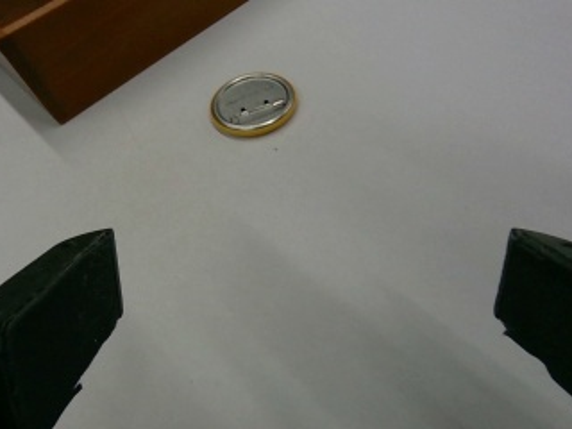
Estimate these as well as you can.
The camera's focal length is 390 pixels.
Relative to the camera, the badge @ (252, 104) sits at a depth of 19.1 cm.
From where the picture was taken, the box @ (70, 54) is about 18.9 cm away.
The distance between the lens and the spot at pixel (447, 131) is 17.3 cm.
In this photo, of the spot at pixel (508, 310) and the spot at pixel (43, 245), the more distant one is the spot at pixel (43, 245).
The distance from the camera to the spot at pixel (515, 360) is 12.0 cm.
Of the spot at pixel (385, 267) and the spot at pixel (537, 118), the one farther from the camera is the spot at pixel (537, 118).
The spot at pixel (134, 267) sits 15.2 cm from the camera.
The segment joining the box @ (70, 54) and the badge @ (252, 104) has a length of 9.5 cm.
